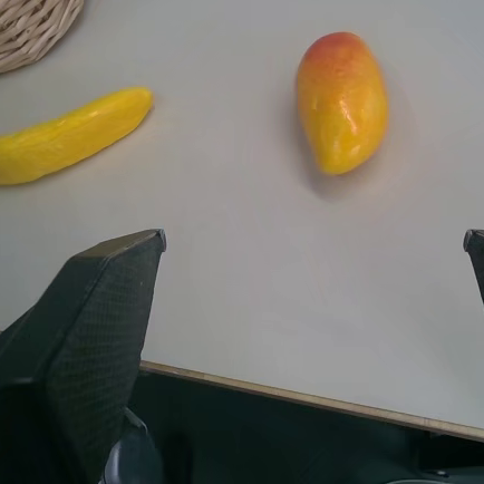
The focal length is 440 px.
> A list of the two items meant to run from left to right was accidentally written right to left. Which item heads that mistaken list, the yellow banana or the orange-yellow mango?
the orange-yellow mango
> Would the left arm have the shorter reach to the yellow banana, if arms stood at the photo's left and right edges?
yes
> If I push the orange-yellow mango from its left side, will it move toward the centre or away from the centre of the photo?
away from the centre
